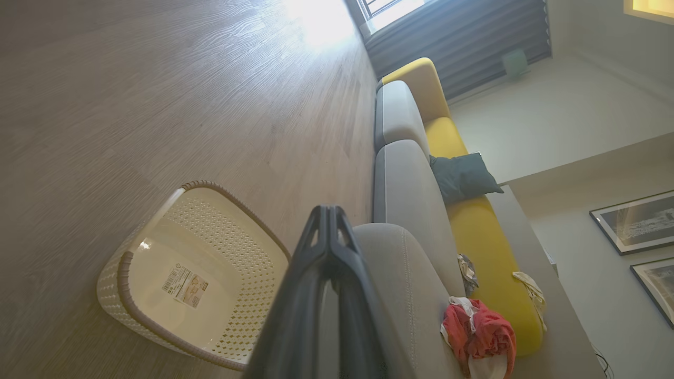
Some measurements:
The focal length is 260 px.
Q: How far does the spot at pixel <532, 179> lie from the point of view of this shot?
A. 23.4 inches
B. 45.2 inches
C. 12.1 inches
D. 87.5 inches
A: D. 87.5 inches
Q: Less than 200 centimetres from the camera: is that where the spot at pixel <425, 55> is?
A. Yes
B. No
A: B. No
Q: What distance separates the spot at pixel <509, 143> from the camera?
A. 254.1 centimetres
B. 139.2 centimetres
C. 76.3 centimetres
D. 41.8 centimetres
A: A. 254.1 centimetres
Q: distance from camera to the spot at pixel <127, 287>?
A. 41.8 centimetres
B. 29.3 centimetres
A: B. 29.3 centimetres
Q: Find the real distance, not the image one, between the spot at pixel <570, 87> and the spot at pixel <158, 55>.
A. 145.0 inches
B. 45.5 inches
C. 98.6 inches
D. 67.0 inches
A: A. 145.0 inches
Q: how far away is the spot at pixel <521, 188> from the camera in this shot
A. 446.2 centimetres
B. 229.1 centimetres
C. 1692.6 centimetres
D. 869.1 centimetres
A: B. 229.1 centimetres
